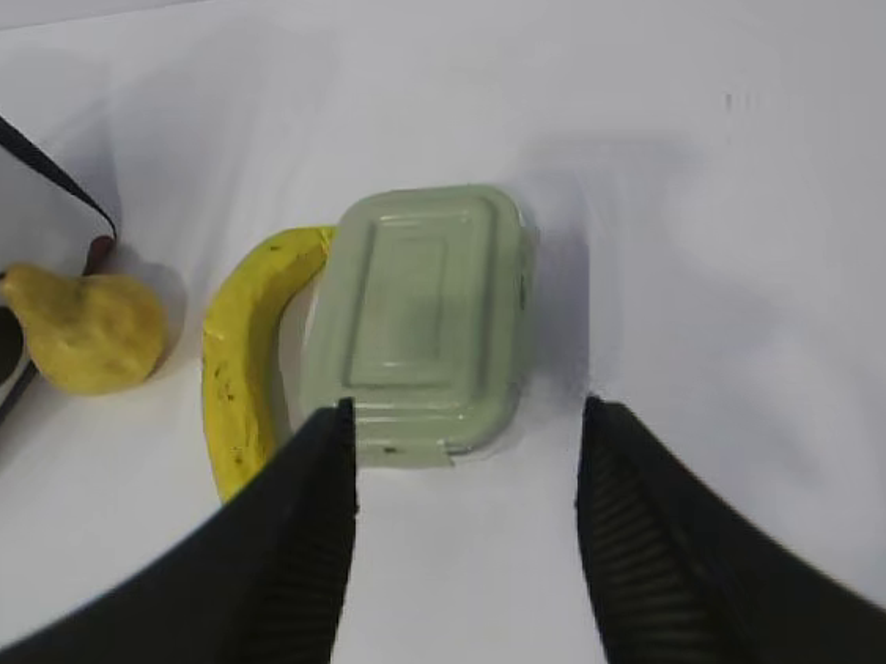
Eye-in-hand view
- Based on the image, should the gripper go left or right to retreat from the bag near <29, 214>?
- Right
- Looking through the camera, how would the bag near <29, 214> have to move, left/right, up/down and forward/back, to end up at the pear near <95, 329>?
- Right 5.7 centimetres, down 6.6 centimetres and back 3.8 centimetres
